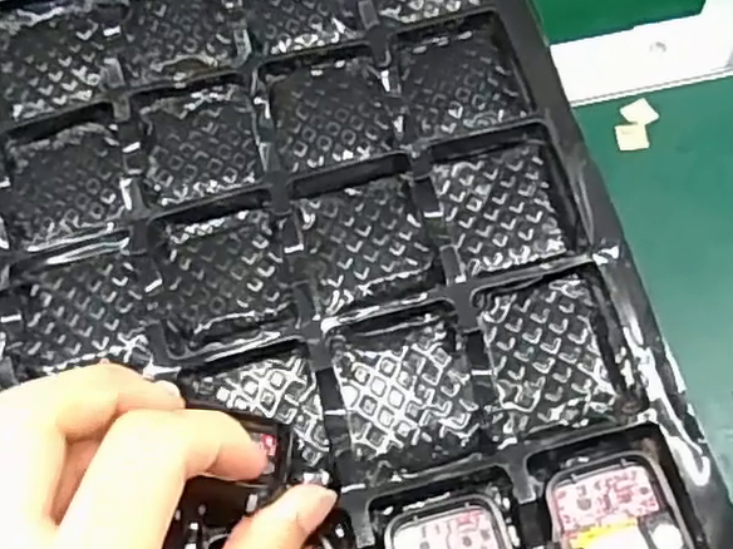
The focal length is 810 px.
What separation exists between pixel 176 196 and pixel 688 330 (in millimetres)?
245

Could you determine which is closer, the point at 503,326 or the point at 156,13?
the point at 503,326

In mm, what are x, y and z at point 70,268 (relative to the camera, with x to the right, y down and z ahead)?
(-105, -1, 291)

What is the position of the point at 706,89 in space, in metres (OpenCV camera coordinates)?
(0.187, -0.101, 0.448)

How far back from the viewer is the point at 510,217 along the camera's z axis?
28.1cm

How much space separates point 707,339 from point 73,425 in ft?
0.971

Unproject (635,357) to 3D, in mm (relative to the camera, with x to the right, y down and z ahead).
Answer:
(86, 27, 254)

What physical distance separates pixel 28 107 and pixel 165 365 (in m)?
0.129

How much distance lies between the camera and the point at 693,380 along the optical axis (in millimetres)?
371

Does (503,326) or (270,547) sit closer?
(270,547)

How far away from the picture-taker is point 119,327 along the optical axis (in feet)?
0.913

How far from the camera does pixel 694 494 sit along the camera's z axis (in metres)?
0.234

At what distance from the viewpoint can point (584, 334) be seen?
0.261 metres

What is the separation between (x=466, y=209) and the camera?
0.937 feet

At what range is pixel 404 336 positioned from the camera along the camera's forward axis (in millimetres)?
268

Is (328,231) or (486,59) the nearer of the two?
(328,231)

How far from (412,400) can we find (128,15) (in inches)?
7.78

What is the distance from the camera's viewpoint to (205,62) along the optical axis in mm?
326

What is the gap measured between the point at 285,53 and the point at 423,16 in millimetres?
57

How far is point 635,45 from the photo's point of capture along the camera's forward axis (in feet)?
1.518

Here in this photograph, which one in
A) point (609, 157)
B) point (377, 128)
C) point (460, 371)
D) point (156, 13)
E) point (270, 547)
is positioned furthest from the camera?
point (609, 157)

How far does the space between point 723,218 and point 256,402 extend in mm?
273

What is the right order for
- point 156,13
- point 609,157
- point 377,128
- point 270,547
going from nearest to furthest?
point 270,547 → point 377,128 → point 156,13 → point 609,157
